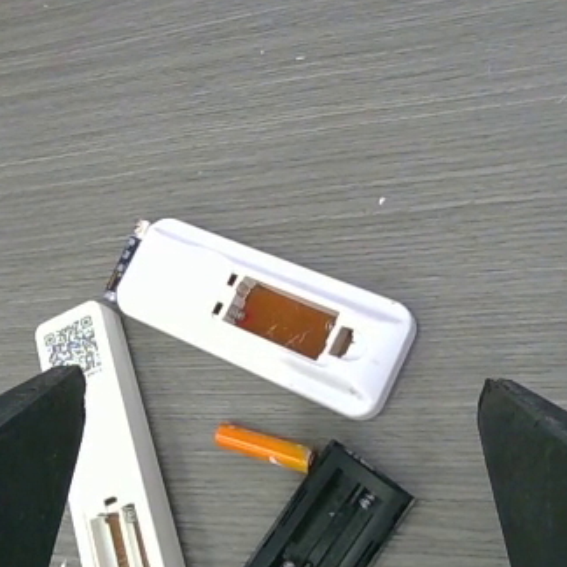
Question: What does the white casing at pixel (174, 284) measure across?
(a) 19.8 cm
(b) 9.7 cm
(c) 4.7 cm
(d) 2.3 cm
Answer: c

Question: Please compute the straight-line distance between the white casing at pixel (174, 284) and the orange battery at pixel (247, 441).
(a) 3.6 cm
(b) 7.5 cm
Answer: b

